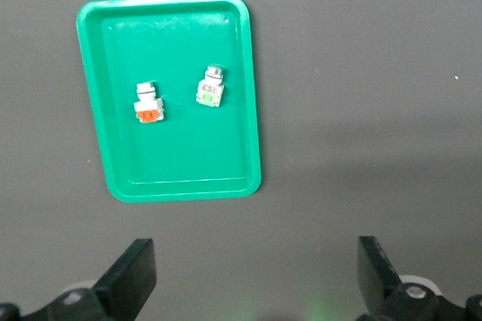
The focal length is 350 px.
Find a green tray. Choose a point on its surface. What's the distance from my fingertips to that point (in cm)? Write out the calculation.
Where the fingertips would meet: at (257, 260), depth ≈ 16.4 cm
Green tray: at (198, 154), depth ≈ 60.5 cm
Forward = object depth − fingertip depth = 60.5 − 16.4 = 44.1 cm
Right of the fingertips ≈ -13.1 cm
Down from the fingertips ≈ -1.8 cm
Total distance = √(forward² + right² + down²) = √(44.1² + (-13.1)² + (-1.8)²) = 46.0 cm
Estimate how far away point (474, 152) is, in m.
0.610
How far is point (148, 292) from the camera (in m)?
0.142
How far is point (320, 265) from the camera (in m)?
0.666
